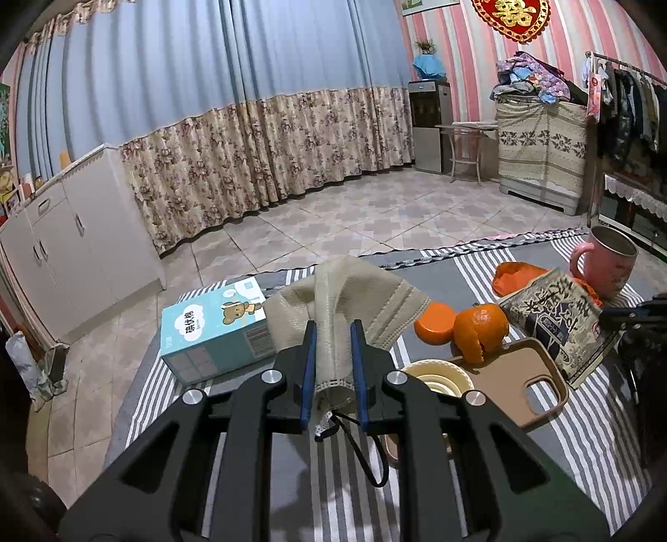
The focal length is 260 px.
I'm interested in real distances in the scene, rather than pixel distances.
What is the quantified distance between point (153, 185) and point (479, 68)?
3108mm

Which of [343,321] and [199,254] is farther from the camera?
[199,254]

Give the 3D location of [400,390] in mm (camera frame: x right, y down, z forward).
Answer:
(19, 36, 66)

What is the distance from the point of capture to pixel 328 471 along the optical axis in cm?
12.8

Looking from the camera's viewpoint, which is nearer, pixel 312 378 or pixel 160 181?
pixel 312 378

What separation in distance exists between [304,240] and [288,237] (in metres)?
0.157

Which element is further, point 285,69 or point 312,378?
point 285,69

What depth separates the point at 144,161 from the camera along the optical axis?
1.405 metres

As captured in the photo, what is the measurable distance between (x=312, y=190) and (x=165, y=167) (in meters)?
1.405

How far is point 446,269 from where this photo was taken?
28.5 centimetres

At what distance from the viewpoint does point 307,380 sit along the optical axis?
0.243 feet

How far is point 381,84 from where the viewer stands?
2.205 meters

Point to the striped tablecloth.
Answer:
[592,438]

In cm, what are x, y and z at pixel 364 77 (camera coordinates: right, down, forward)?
(31.6, -189.9, 209.3)

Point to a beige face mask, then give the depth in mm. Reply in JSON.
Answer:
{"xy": [346, 298], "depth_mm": 128}

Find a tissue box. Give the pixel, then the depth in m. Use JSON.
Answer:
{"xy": [215, 329], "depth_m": 0.196}

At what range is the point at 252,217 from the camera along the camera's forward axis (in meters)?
2.095

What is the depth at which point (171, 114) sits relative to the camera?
139.7cm

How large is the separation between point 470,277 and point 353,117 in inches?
97.62

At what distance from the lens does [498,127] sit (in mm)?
1573
